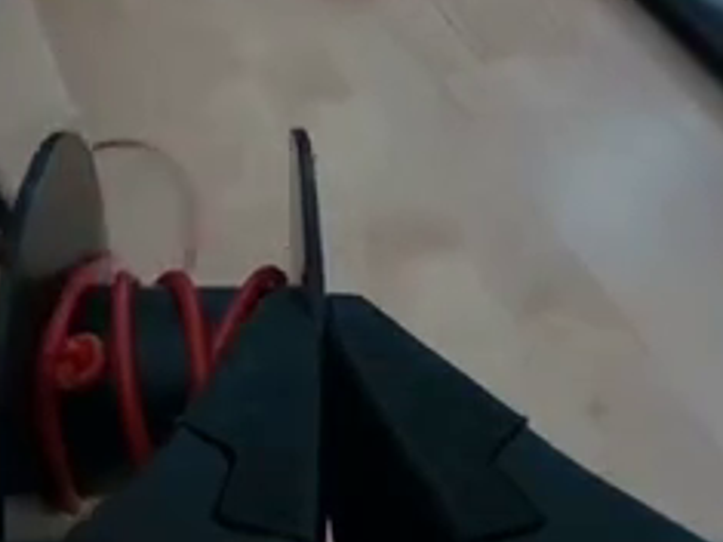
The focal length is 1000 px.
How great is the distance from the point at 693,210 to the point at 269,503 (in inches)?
16.40

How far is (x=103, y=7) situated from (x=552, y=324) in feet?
0.880

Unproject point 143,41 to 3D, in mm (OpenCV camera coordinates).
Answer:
(-108, -112, 474)

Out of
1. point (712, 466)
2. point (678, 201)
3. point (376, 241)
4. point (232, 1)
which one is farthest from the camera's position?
point (232, 1)

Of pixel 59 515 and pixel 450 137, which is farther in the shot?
pixel 450 137

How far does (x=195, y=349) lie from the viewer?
0.119 m

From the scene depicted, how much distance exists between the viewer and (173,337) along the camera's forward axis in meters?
0.120

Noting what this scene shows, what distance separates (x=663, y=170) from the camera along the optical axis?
1.528 feet

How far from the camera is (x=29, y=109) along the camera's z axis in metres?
0.436

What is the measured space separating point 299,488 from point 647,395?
0.341 m

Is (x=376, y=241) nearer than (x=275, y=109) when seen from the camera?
Yes

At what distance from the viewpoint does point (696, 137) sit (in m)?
0.482

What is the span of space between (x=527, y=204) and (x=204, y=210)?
5.44 inches

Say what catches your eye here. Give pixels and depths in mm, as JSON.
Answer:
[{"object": "small black spool", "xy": [143, 364], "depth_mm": 118}]

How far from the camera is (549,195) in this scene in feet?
1.465

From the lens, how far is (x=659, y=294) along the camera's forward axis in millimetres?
421

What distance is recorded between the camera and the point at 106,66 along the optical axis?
46.0cm

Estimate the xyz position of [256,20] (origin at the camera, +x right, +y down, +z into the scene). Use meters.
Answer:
(-0.054, -0.127, 0.495)
